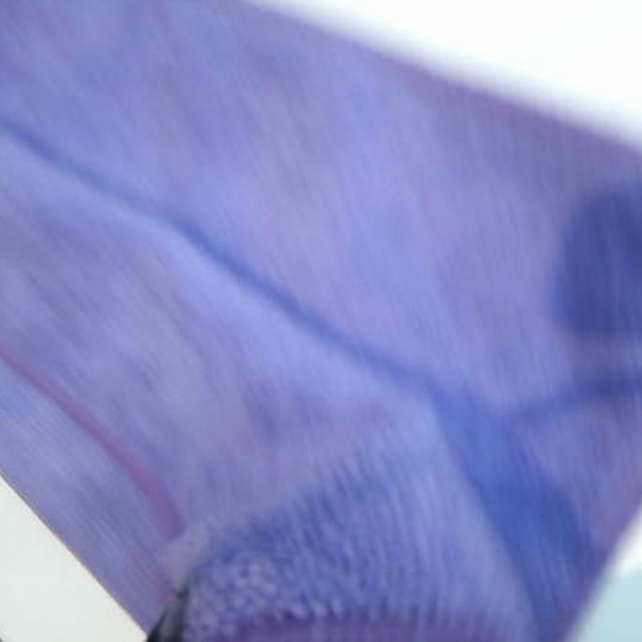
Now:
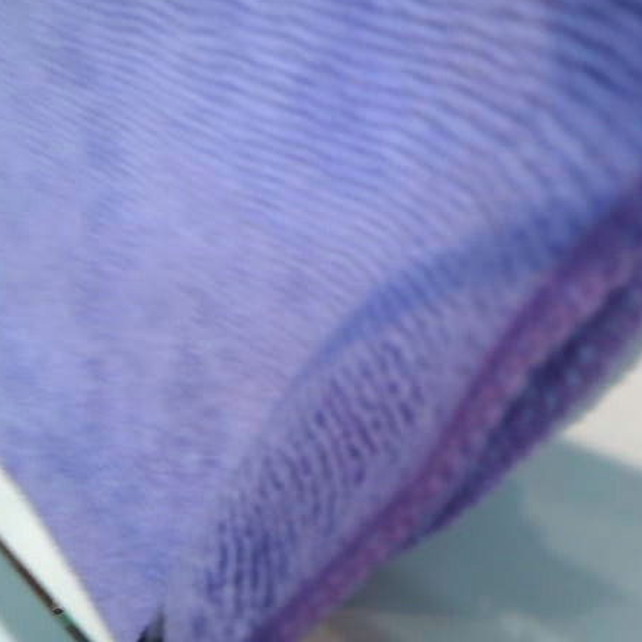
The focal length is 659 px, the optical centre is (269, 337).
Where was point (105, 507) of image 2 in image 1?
[140, 537]
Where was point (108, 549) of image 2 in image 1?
[131, 578]
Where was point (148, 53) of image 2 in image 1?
[295, 189]
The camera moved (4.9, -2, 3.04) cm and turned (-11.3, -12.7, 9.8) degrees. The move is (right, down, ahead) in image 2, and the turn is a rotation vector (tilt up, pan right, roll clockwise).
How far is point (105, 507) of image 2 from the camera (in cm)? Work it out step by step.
Match in image 1: (140, 537)
Lens distortion: small
With the camera's turn undone = (140, 537) rotated by (11.3, 12.7, -9.8) degrees = (313, 405)
Disparity in x = 313 - 105 = 208 px
Pixels from centre = 313 - 269 = 44 px
Depth = (focal length · move right - pixels from centre · move ahead) / disparity = (659 · 4.9 - 44 · 3.04) / 208 = (3229.1 - 133.76) / 208 = 3095.34 / 208 = 14.9 cm
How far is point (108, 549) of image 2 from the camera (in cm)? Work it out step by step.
Match in image 1: (131, 578)
Lens distortion: small
With the camera's turn undone = (131, 578) rotated by (11.3, 12.7, -9.8) degrees = (311, 443)
Disparity in x = 311 - 108 = 203 px
Pixels from centre = 311 - 269 = 42 px
Depth = (focal length · move right - pixels from centre · move ahead) / disparity = (659 · 4.9 - 42 · 3.04) / 203 = (3229.1 - 127.68) / 203 = 3101.42 / 203 = 15.3 cm
